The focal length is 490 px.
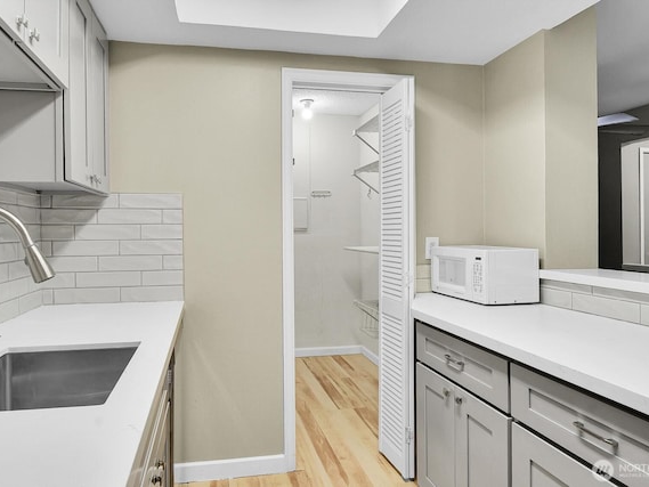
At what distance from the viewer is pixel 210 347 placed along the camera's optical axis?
2494 millimetres

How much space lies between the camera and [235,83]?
8.19 feet

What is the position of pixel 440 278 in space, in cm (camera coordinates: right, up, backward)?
(61, -18, -255)

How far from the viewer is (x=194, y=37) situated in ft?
7.71

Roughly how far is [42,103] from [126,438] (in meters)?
1.32

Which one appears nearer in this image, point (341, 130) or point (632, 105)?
point (632, 105)

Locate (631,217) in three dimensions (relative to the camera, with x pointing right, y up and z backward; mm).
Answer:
(1467, 126, -2316)

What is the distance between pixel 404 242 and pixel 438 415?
84cm

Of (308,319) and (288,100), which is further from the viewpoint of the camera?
(308,319)

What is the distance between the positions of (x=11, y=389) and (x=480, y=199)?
7.61 ft

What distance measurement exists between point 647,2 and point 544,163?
87 cm

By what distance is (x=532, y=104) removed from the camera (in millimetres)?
2344

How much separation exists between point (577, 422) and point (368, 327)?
338cm

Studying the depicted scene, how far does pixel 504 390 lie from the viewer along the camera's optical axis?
1603mm

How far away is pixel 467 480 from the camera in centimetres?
184

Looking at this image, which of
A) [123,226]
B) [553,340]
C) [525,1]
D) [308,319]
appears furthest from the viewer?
[308,319]

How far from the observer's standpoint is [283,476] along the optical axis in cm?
250

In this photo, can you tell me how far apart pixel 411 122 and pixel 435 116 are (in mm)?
369

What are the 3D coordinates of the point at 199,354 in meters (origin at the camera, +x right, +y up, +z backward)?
(-0.63, -0.56, -2.49)

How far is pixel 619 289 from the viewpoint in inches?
71.4

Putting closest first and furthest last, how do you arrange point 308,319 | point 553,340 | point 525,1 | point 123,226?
1. point 553,340
2. point 525,1
3. point 123,226
4. point 308,319

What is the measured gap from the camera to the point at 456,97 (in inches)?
107

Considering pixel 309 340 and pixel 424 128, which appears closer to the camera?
pixel 424 128
